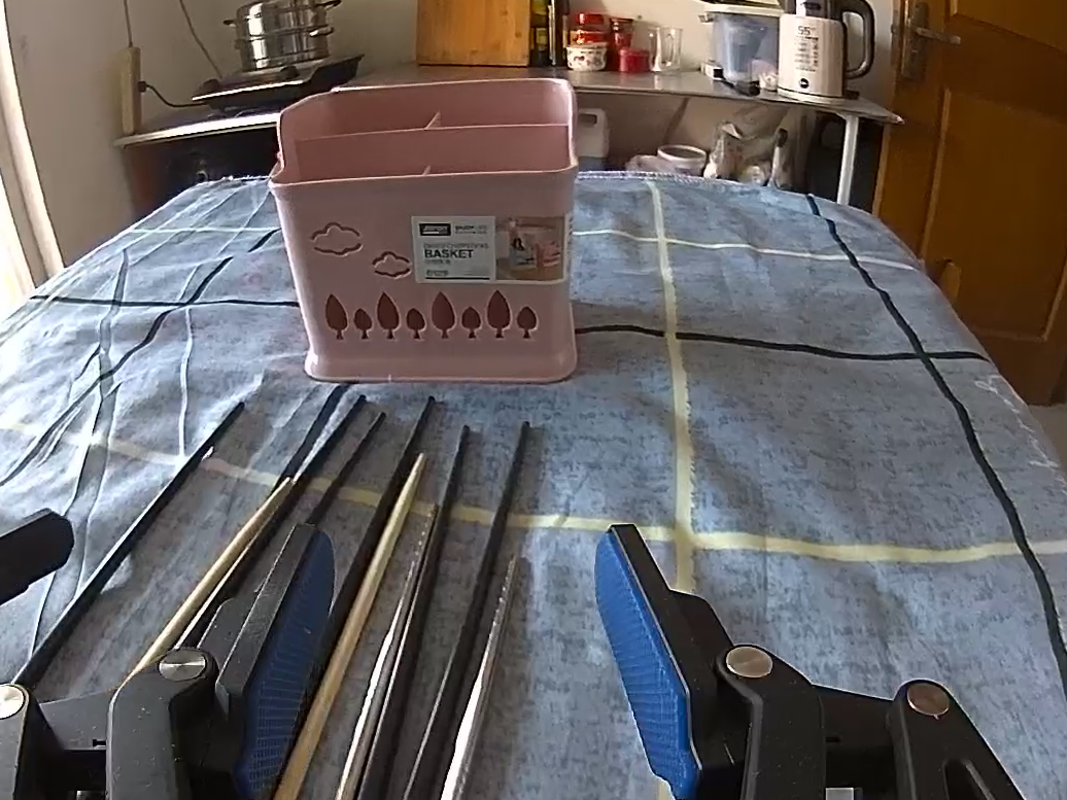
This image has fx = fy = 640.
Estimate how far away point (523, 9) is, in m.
1.397
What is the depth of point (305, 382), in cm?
32.8
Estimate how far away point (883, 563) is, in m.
0.196
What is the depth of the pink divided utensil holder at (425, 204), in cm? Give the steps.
Actual span ≈ 13.8 cm
Opposite edges: (282, 230), (570, 230)
Span in pixels = 570 - 282 = 288 px
Depth = focal length × actual span / span in pixels = 640 × 13.8 / 288 = 30.7 cm
